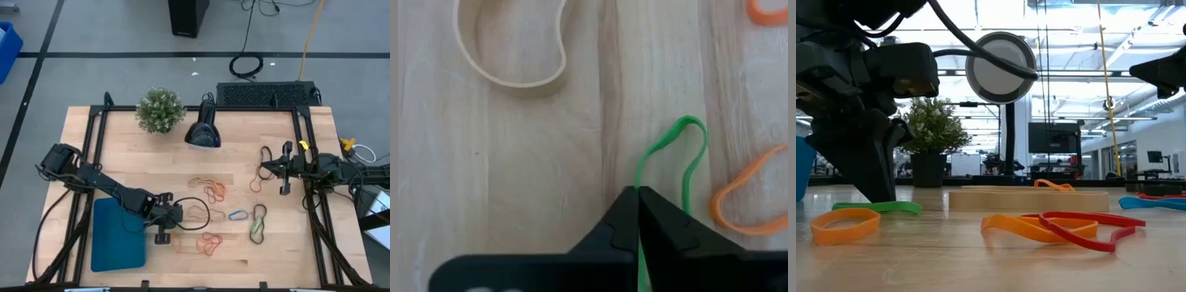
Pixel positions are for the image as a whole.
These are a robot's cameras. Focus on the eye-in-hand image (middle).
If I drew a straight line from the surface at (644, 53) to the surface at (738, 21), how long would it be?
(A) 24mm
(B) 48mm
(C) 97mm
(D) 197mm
(B)

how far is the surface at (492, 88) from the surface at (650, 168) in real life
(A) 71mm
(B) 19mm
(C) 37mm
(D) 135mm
(A)

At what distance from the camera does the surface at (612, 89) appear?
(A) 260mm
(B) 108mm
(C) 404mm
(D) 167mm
(B)

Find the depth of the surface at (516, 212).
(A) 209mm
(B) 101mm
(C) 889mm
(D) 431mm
(B)

